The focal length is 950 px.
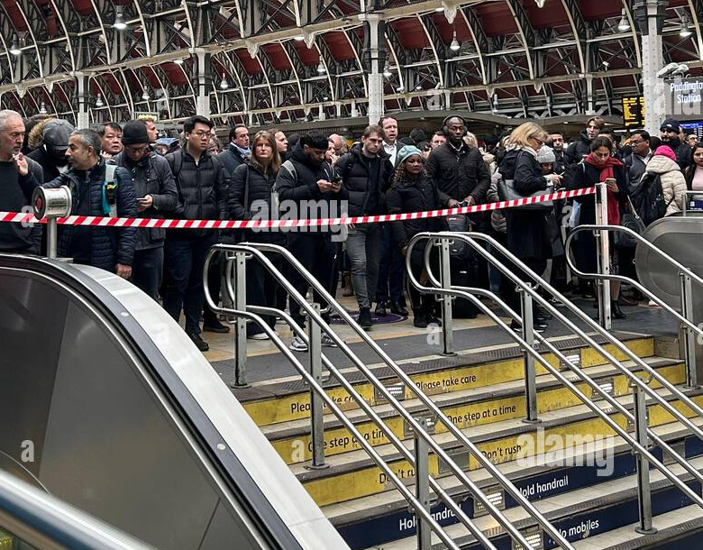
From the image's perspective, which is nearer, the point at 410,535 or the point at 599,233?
the point at 410,535

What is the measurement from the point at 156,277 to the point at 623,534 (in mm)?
3564

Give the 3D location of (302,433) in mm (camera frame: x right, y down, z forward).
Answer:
(-296, 945, 5665)

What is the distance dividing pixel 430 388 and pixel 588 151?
5.43 meters

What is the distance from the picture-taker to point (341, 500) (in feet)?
17.9

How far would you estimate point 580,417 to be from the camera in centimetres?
698

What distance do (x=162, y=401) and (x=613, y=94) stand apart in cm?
3648

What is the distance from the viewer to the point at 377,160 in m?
8.62

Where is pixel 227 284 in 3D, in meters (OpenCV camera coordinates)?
(-0.80, 0.06, 6.04)

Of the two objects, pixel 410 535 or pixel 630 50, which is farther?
pixel 630 50

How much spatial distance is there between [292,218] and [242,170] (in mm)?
618

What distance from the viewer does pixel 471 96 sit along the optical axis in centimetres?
3944

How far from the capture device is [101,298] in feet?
13.8

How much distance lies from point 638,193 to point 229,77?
36.1 m

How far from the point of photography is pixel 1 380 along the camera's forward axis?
4.91 m

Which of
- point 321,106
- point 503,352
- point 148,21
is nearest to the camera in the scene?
point 503,352

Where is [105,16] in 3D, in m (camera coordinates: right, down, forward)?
(-8.28, -8.71, 31.36)

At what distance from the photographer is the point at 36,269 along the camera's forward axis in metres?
4.65

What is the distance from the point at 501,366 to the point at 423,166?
221 cm

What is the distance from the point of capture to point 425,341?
25.1ft

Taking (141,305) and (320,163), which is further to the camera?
(320,163)

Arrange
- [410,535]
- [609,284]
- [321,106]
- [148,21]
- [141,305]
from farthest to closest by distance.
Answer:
1. [321,106]
2. [148,21]
3. [609,284]
4. [410,535]
5. [141,305]

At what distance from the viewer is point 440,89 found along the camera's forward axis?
35.0 meters
